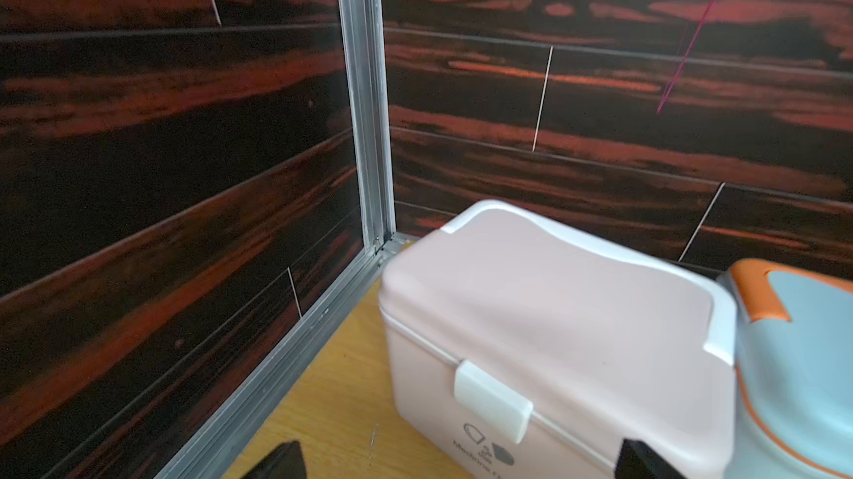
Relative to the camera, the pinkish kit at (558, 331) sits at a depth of one hundred eighty-five millimetres.
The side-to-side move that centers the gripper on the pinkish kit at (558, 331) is fifty-nine millimetres to the right.
